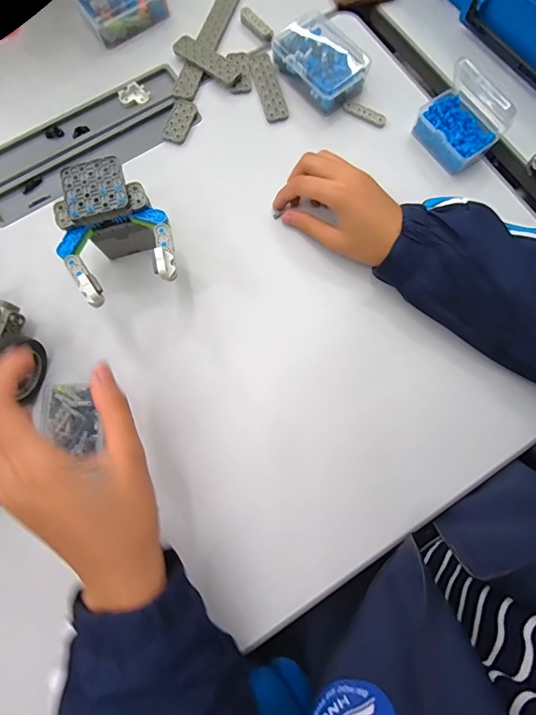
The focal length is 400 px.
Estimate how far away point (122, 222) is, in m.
0.32
